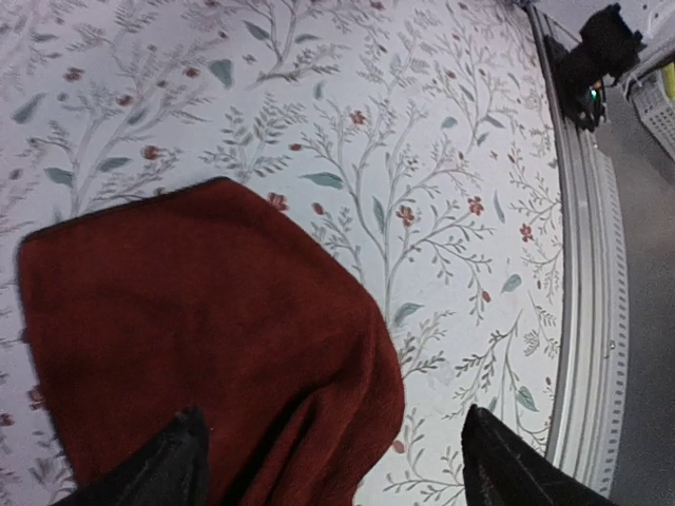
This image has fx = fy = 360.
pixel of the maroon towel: (190, 316)
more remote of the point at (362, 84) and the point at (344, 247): The point at (362, 84)
